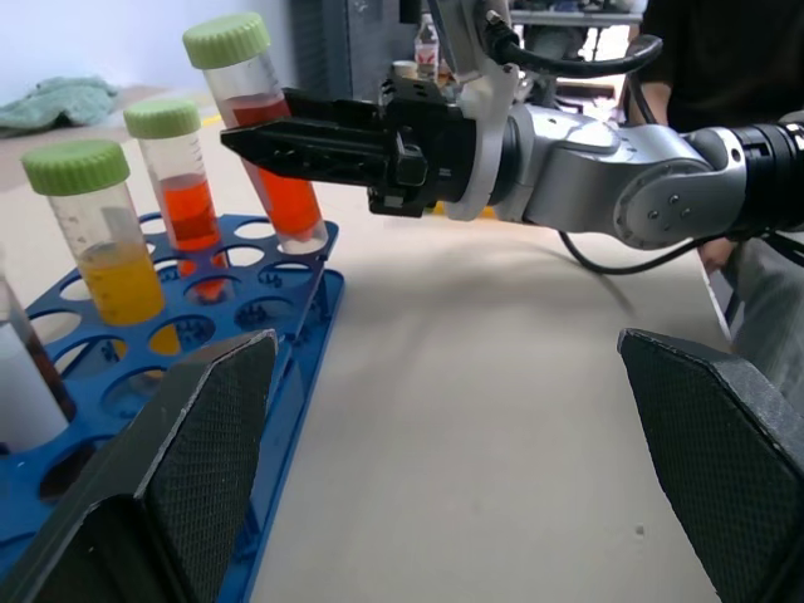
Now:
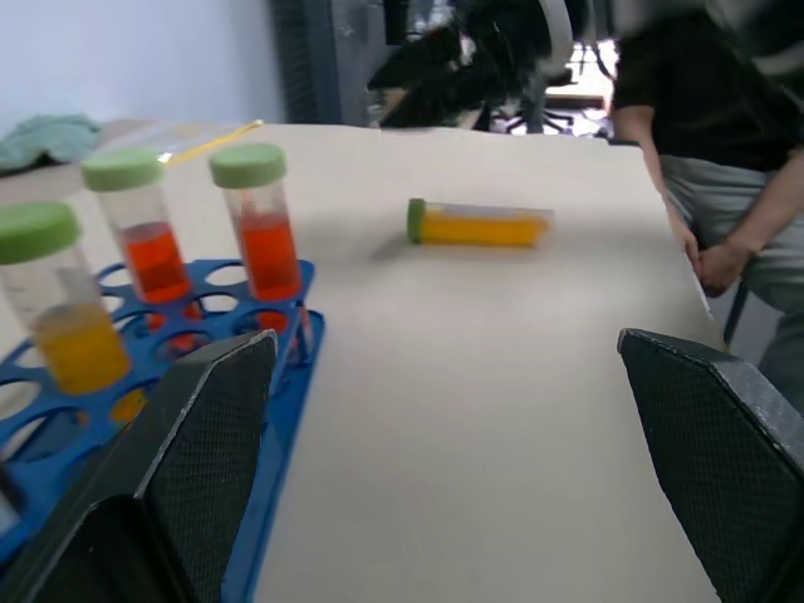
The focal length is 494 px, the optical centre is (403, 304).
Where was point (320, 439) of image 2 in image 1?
[341, 384]
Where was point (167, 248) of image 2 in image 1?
[201, 199]
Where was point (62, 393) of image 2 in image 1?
[105, 323]
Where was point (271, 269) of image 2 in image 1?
[299, 223]
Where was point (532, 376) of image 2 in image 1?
[541, 337]
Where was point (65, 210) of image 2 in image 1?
[117, 148]
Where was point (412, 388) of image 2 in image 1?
[428, 343]
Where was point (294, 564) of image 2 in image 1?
[318, 490]
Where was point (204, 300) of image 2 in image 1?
[231, 252]
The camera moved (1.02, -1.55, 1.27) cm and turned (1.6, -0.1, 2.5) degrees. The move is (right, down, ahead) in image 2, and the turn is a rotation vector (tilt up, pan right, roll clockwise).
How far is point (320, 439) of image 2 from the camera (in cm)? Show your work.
Same point in image 1: (341, 384)
Lens distortion: small
Without the rotation = (341, 384) rotated by (-1.6, 0.1, -2.5) degrees = (345, 401)
Shift in y = 401 - 439 = -38 px
Pixels from centre = 401 - 304 = 97 px
Depth = (focal length * move down - pixels from centre * move ahead) / shift = (494 * (-1.55) - 97 * 1.27) / (-38) = (-765.7 - 123.19) / (-38) = -888.89 / (-38) = 23.4 cm
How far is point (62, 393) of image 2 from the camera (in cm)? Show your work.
Same point in image 1: (105, 323)
Lens distortion: small
Without the rotation = (105, 323) rotated by (-1.6, 0.1, -2.5) degrees = (107, 350)
Shift in x = 107 - 62 = 45 px
Pixels from centre = 107 - 403 = -296 px
Depth = (focal length * move right - pixels from centre * move ahead) / shift = (494 * 1.02 - (-296) * 1.27) / 45 = (503.88 - (-375.92)) / 45 = 879.8 / 45 = 19.6 cm
